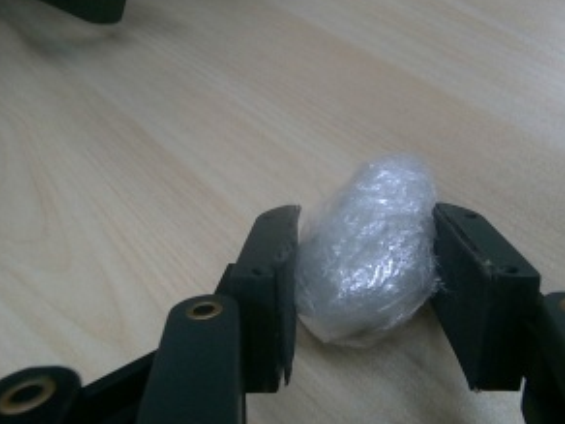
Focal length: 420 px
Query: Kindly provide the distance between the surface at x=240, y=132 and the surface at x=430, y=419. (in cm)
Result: 10.6cm.
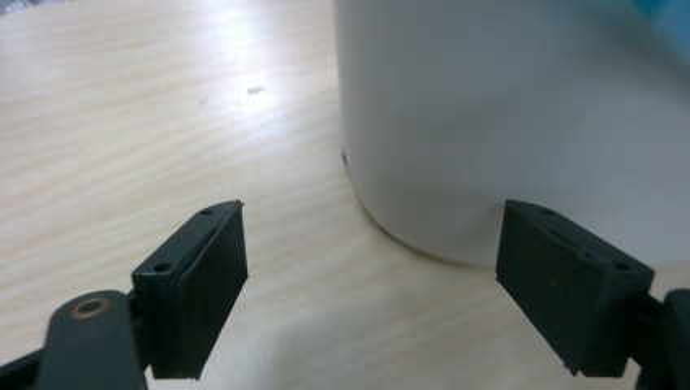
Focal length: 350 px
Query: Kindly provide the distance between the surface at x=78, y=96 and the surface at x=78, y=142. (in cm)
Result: 4.7cm.
